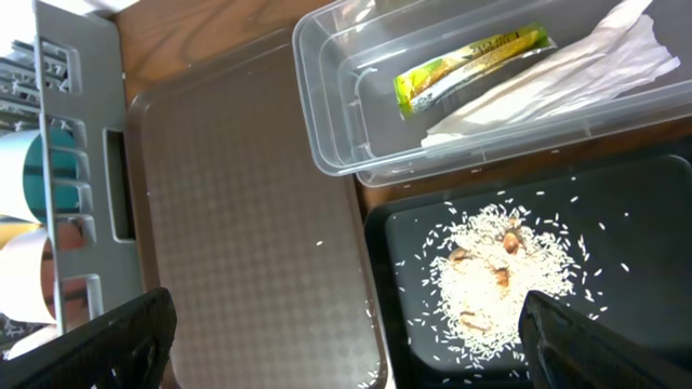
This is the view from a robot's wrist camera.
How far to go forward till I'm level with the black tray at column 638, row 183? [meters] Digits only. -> 0.185
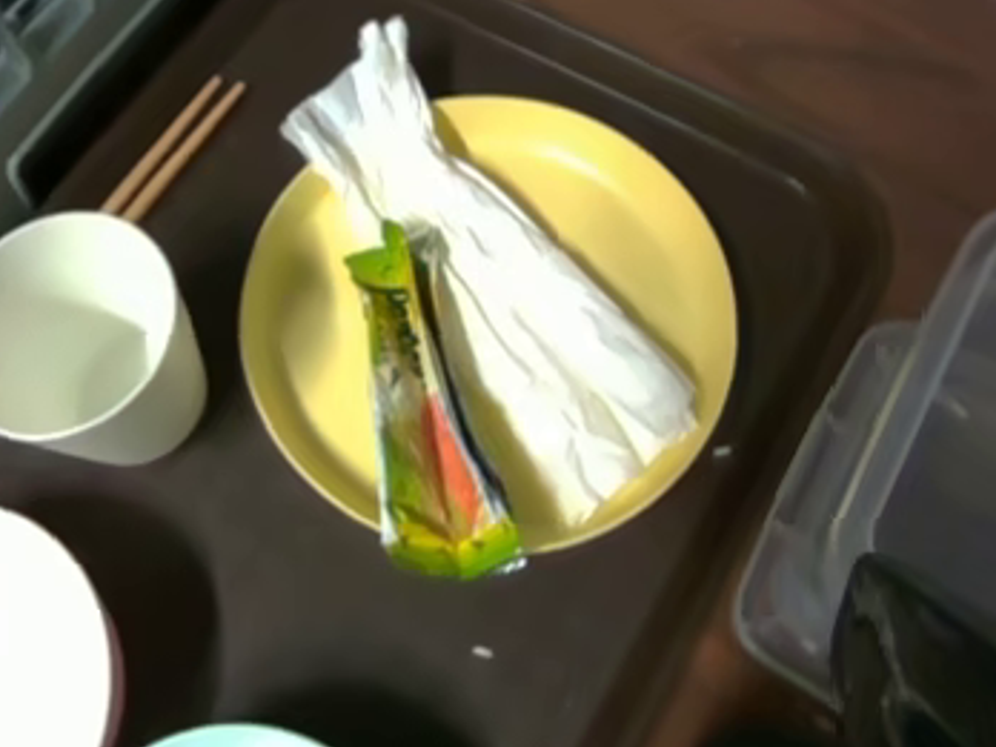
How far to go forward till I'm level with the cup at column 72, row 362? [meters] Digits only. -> 0.235
